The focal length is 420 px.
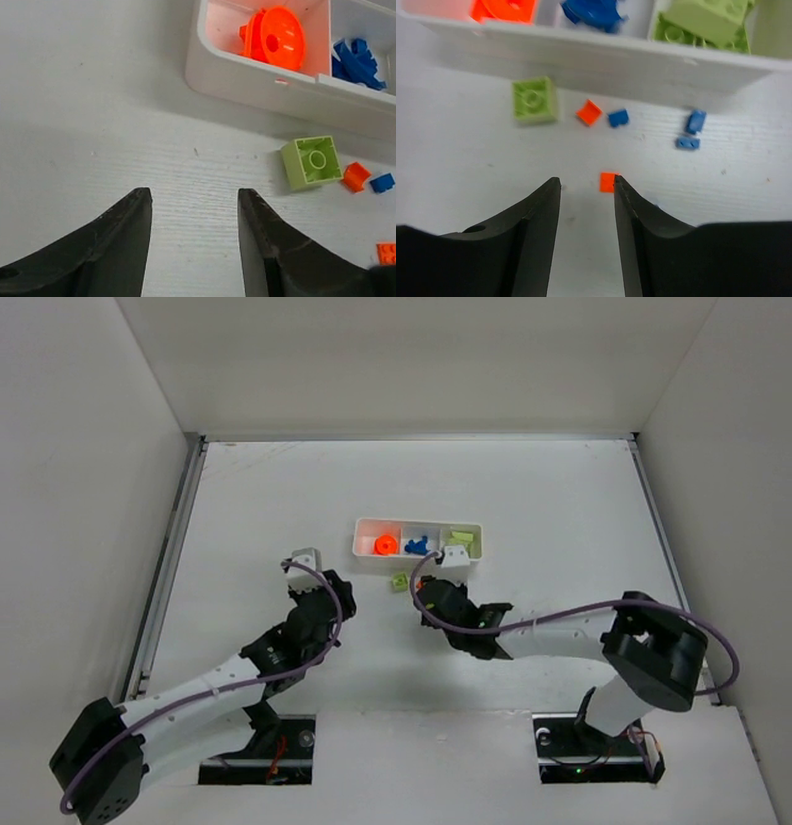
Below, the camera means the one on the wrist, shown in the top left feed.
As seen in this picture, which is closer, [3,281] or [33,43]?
[3,281]

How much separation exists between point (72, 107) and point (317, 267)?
21.5cm

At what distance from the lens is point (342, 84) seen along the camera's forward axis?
0.25 m

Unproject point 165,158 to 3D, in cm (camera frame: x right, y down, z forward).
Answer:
(-2.1, 0.6, 26.8)

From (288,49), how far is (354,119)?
0.07 meters

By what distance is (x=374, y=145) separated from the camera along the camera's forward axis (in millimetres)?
326

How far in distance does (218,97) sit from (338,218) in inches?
4.79

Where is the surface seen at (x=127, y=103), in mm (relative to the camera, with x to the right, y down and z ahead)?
(-46, -29, 272)

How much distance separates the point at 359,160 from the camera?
317mm

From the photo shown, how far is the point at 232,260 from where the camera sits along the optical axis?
260 millimetres

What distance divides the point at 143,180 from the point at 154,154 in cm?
1.9

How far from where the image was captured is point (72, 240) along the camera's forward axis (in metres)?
0.10

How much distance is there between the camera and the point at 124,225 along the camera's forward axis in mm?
107

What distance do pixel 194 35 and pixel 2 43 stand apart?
0.12m

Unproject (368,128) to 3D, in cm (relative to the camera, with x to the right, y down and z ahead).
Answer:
(12.7, -1.5, 30.4)

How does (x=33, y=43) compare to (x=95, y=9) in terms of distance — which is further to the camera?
(x=95, y=9)

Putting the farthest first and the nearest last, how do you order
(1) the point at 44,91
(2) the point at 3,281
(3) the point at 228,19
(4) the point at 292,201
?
(3) the point at 228,19
(4) the point at 292,201
(1) the point at 44,91
(2) the point at 3,281

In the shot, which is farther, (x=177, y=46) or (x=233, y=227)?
(x=177, y=46)

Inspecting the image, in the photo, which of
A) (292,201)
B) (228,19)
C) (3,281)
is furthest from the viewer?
(228,19)

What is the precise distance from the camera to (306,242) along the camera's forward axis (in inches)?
3.67

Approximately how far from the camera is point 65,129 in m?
0.26

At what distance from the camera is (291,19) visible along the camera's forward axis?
297 millimetres

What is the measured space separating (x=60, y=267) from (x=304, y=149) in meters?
0.24
